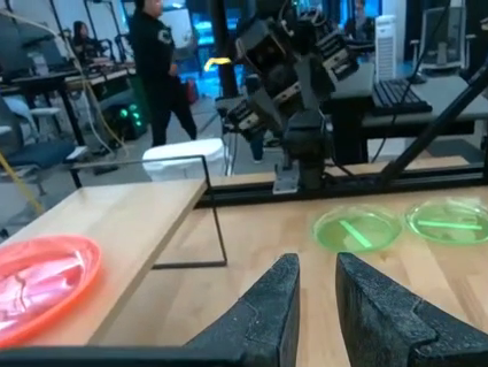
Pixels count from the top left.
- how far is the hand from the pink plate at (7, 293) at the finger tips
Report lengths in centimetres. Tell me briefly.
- 33.4 cm away.
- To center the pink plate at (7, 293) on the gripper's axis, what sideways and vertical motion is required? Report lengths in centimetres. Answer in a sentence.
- It's 25.4 cm left and 12.2 cm down.
